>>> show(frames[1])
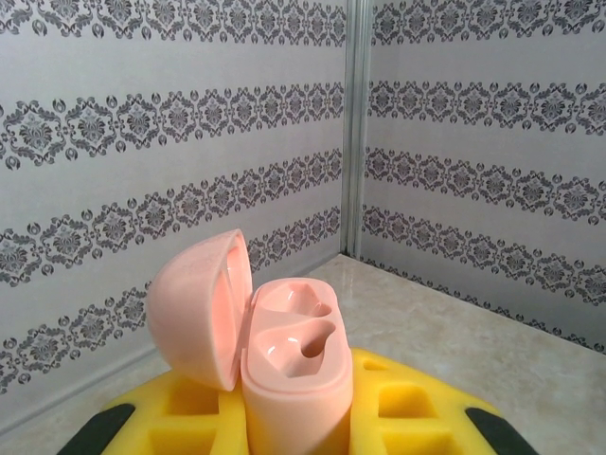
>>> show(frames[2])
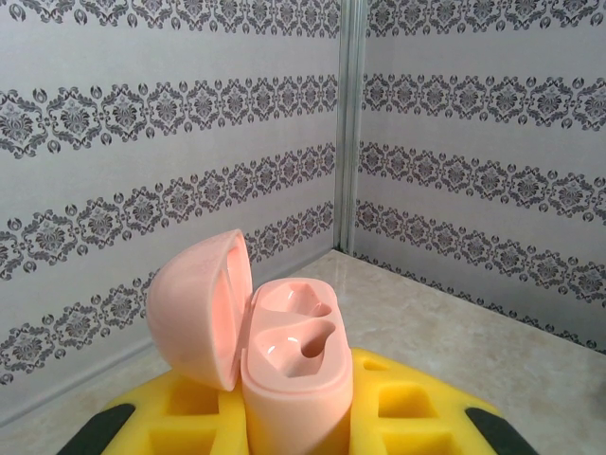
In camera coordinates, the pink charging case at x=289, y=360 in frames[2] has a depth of seventy-eight millimetres.
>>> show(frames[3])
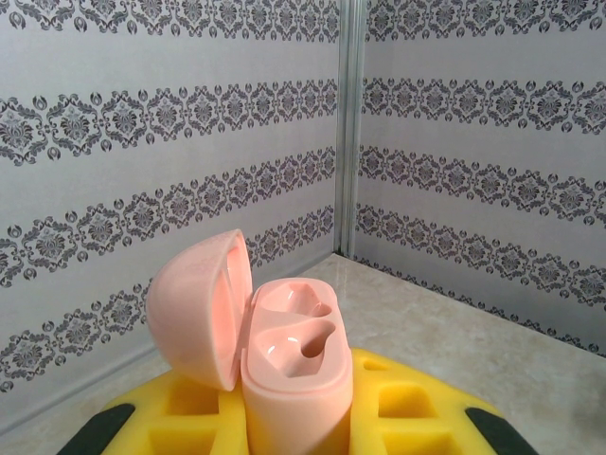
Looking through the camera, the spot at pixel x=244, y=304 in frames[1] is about ninety-two millimetres away.
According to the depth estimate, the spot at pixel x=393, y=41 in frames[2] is six hundred eighty-three millimetres from the camera.
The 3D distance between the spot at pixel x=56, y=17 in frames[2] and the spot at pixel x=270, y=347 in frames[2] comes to four hundred eighty-two millimetres.
